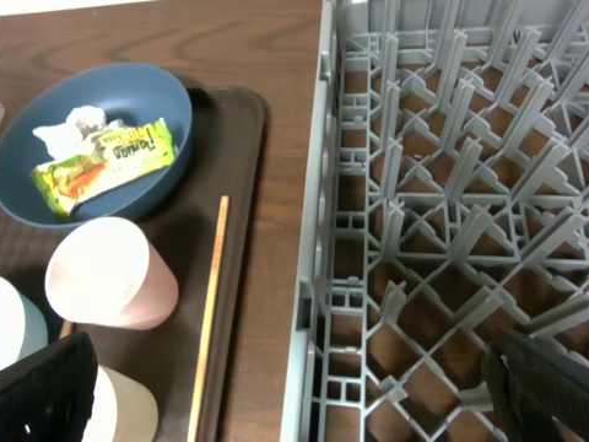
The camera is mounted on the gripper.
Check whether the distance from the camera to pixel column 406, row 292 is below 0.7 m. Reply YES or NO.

YES

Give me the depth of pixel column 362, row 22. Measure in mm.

424 mm

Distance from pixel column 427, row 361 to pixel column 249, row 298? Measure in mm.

147 mm

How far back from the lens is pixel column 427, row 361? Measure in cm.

28.2 cm

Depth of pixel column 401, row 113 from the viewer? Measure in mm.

380 mm

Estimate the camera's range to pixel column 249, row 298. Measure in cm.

33.8 cm

